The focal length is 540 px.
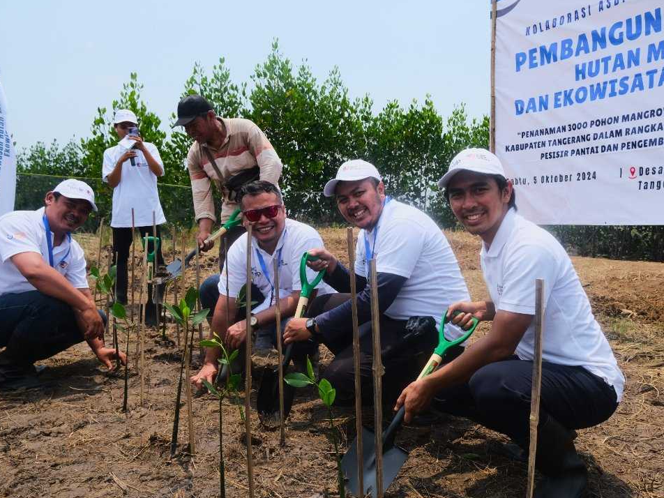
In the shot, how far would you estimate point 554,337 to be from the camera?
1.93 meters

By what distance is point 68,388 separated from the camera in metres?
3.27

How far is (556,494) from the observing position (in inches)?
70.6

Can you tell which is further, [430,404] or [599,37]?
[599,37]

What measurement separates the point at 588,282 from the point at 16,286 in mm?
5240

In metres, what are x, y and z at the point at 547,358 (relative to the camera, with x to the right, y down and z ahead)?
(0.79, 0.40, 1.95)

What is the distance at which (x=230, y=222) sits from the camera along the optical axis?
3.90 metres

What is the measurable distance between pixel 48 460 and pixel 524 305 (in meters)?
2.00

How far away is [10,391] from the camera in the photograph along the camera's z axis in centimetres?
323

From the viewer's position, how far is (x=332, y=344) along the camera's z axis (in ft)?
9.92

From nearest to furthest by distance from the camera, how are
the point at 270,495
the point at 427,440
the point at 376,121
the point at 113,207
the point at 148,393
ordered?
the point at 270,495
the point at 427,440
the point at 148,393
the point at 113,207
the point at 376,121

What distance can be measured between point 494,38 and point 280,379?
3308 mm

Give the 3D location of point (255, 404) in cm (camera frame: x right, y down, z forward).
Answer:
(-41, 84, 298)

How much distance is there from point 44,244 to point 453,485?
261 cm

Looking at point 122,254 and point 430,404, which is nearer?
point 430,404

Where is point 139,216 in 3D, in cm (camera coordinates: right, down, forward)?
(-171, -29, 503)

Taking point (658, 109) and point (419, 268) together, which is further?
point (658, 109)

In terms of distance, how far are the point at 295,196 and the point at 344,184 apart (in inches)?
370

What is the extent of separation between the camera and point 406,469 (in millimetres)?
2173

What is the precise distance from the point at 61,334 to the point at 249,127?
1813mm

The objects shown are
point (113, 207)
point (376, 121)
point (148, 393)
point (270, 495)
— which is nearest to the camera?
point (270, 495)

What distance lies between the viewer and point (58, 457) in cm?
236

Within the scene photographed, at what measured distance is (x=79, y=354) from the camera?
4002 mm
